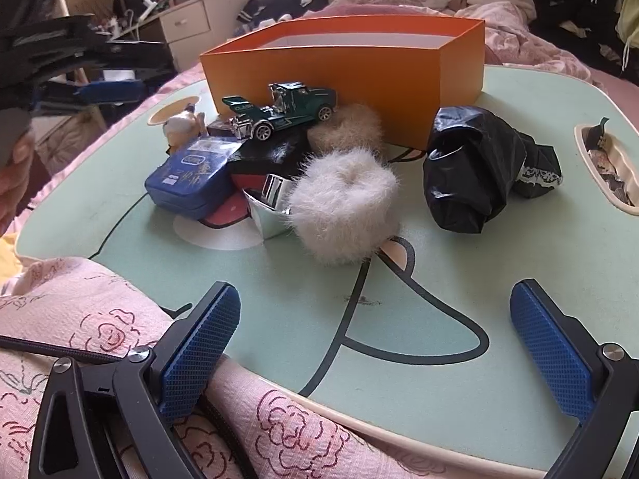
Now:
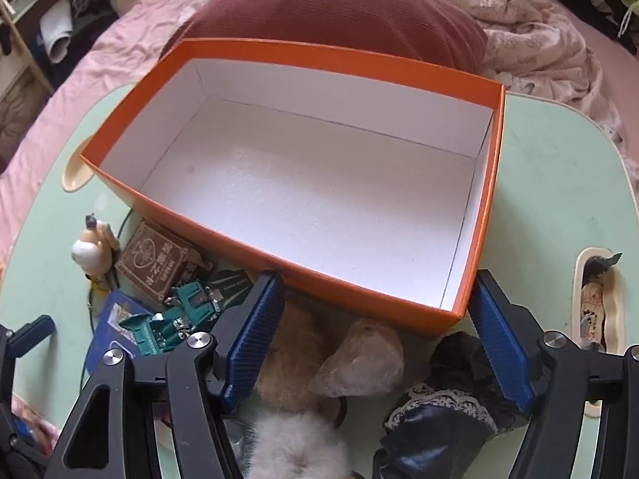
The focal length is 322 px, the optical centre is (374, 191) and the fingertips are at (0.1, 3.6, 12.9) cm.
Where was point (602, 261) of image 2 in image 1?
[596, 129]
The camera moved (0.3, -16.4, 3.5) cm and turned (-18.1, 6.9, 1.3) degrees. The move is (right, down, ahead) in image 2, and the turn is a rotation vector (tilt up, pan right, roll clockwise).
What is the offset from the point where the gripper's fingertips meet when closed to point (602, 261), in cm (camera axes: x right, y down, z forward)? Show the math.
Same point in image 1: (596, 129)
Lens distortion: too large to triangulate
Estimated depth ~ 16.5 cm
Right of the camera ~ 14.6 cm
Down from the camera ~ 4.5 cm
Offset = (right, down, depth) - fingertips = (14.6, 4.5, 16.5) - (0.1, 3.6, 12.9) = (14.5, 0.9, 3.6) cm
If I closed now, would that point be between the fingertips? no
